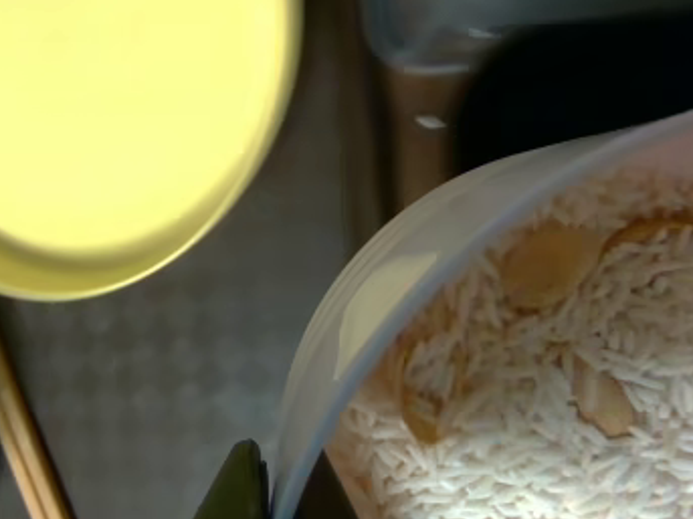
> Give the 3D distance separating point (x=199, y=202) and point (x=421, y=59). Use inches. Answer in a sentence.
I get 3.5 inches.
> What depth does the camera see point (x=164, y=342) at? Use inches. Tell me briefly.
Looks like 9.6 inches.
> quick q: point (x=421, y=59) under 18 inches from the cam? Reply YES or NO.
YES
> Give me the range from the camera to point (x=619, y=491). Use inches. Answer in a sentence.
The depth is 5.1 inches.
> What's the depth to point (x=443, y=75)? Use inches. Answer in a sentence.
I'd say 8.4 inches.
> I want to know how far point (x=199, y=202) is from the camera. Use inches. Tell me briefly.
8.9 inches or so.
